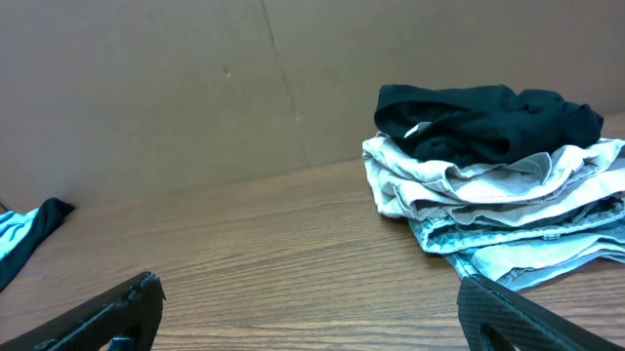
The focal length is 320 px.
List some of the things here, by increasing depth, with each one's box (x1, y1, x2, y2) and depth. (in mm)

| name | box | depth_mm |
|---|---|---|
| light gray folded garment | [409, 158, 625, 232] | 273 |
| light blue denim garment | [444, 219, 625, 291] | 276 |
| black folded garment | [375, 85, 604, 167] | 308 |
| light blue denim garment | [409, 196, 625, 254] | 328 |
| light gray folded garment | [362, 133, 625, 220] | 347 |
| black folded garment | [0, 198, 74, 292] | 715 |

